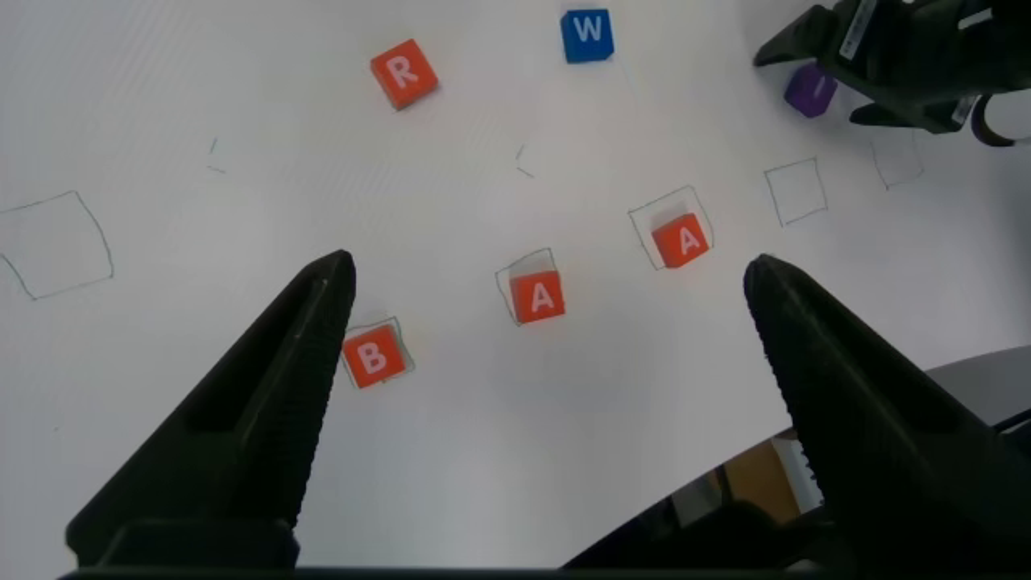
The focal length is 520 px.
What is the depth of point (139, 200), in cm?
28.8
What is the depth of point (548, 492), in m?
0.358
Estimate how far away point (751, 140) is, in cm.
39.8
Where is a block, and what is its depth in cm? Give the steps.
Pixel: (403, 70)
Opposite edges: (390, 50), (418, 97)
Apparent size = √((418 - 390)² + (97 - 50)²) = 55 px
Physical size ≈ 3.1 cm
Distance = focal length × physical size / apparent size = 520 × 3.1 / 55 = 29.3 cm
